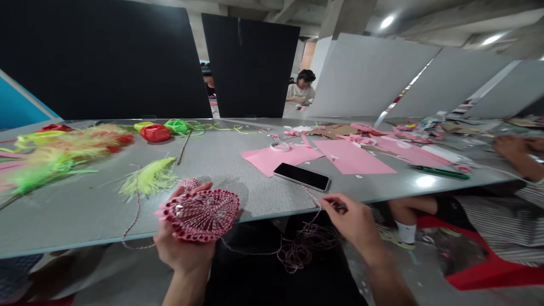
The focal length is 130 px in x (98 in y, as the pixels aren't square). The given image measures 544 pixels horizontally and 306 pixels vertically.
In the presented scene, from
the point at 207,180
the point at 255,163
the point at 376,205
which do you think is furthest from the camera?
the point at 376,205

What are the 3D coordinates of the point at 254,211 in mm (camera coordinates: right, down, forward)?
(-28, 185, 317)

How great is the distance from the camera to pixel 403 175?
1.591 ft

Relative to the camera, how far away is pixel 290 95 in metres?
1.977

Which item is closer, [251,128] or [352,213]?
[352,213]

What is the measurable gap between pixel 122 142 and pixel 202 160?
404 millimetres

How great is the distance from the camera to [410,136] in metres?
0.871

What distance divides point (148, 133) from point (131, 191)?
35.8 centimetres

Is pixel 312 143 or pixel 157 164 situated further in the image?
pixel 312 143

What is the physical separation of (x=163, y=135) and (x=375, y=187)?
87.0cm

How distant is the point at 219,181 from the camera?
1.319 feet

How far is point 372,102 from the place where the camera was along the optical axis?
1.374 metres

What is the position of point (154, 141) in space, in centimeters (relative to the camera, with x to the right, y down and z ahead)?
(-50.6, -6.9, 60.6)

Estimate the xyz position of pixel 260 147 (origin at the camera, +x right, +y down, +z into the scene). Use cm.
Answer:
(-2.5, -3.2, 60.4)

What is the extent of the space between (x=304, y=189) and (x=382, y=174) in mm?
332

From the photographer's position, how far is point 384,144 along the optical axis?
2.399ft

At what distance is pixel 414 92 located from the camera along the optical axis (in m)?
1.115

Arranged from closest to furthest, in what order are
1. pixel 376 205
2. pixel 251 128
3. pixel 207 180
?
pixel 207 180 → pixel 251 128 → pixel 376 205

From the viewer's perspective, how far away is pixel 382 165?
53.7cm

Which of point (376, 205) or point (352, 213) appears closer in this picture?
point (352, 213)

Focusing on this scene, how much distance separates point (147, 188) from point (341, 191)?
54.2 centimetres

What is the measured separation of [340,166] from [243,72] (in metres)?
0.831

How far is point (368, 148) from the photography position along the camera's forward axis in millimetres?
668
